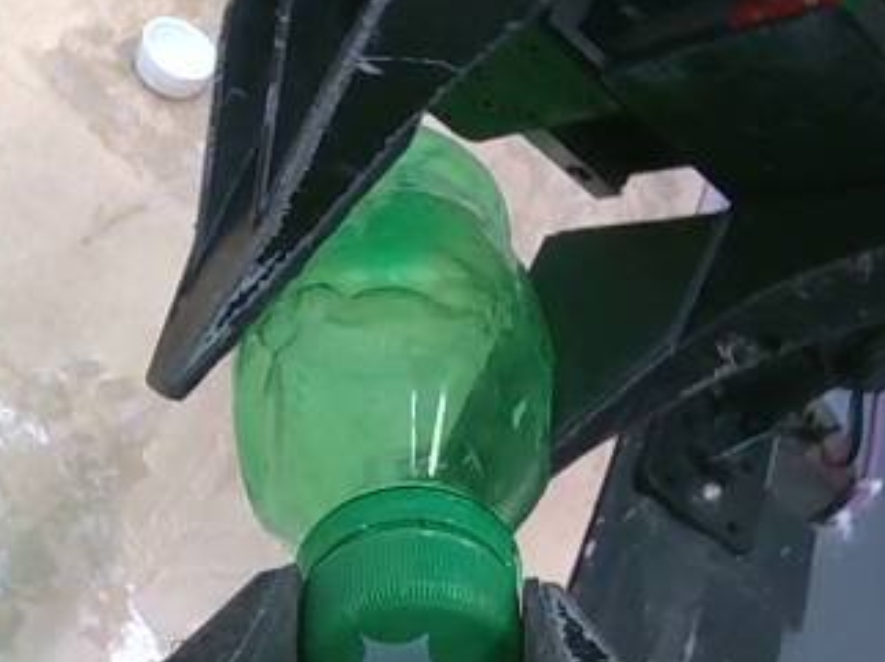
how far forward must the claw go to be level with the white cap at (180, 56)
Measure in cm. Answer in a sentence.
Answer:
The forward offset of the white cap at (180, 56) from the gripper's fingertips along the gripper's axis is 32.1 centimetres.
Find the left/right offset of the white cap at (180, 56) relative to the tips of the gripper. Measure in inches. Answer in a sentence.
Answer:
The sideways correction needed to align the end effector with the white cap at (180, 56) is 4.2 inches left.
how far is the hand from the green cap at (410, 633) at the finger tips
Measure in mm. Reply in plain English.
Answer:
Straight-line range from the fingertips to the green cap at (410, 633): 14 millimetres.
